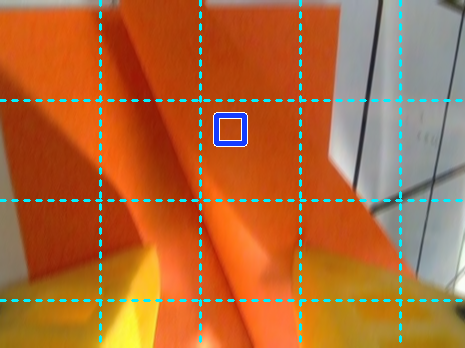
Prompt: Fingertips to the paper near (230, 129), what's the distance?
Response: 3.4 cm

